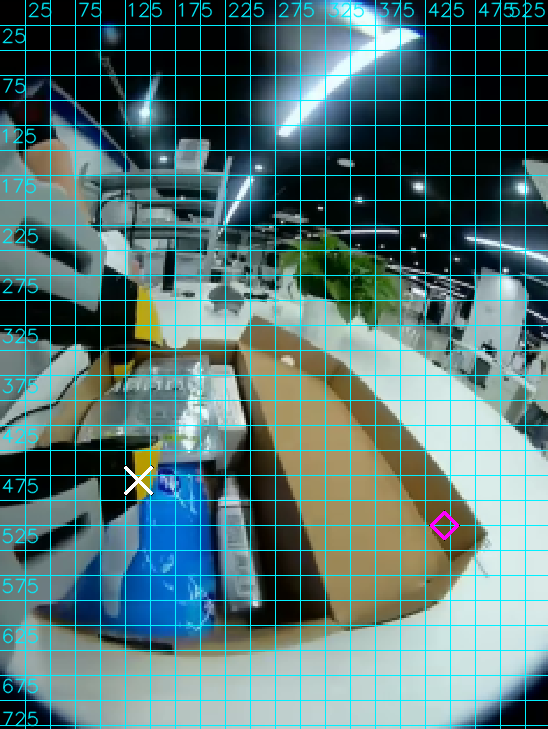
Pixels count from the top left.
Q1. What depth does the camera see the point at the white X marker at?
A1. 3.1 inches

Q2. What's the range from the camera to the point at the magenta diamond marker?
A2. 5.6 inches

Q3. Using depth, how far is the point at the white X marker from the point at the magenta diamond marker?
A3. 9.2 inches

